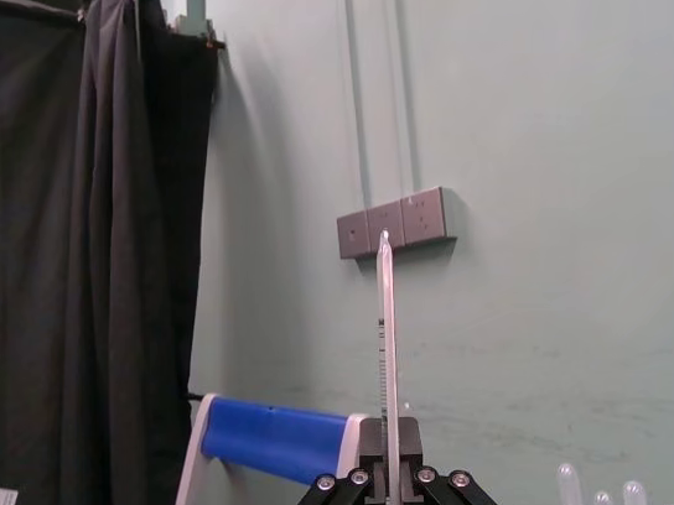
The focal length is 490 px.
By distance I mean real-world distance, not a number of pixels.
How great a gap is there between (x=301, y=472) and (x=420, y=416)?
43.0 centimetres

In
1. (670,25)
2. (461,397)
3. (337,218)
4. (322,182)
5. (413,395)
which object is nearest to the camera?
(670,25)

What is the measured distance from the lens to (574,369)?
670mm

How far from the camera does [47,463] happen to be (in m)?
1.090

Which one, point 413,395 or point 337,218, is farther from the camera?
point 337,218

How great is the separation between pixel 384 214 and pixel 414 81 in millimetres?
256

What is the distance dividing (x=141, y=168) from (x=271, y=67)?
0.432m

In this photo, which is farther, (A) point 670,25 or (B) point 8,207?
(B) point 8,207

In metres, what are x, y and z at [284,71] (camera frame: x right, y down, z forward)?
(-0.129, -0.449, 1.213)

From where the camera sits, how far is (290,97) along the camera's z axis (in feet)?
3.911

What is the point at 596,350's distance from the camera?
649 millimetres

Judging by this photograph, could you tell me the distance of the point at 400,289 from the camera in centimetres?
91.6

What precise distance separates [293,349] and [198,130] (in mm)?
693

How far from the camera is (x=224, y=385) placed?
1.375 meters

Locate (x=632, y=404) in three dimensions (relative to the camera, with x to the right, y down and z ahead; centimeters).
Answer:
(38.5, 19.8, 61.2)

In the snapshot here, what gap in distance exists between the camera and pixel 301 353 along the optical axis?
1126 mm

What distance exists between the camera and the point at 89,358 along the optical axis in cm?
105.6

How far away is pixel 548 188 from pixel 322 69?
614 mm

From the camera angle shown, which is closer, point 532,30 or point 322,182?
point 532,30

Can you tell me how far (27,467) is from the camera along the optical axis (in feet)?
3.557

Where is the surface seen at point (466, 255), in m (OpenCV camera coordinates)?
(0.217, 0.005, 0.810)

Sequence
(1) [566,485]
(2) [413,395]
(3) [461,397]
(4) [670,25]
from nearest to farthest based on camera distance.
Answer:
1. (1) [566,485]
2. (4) [670,25]
3. (3) [461,397]
4. (2) [413,395]

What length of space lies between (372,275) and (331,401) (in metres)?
0.297
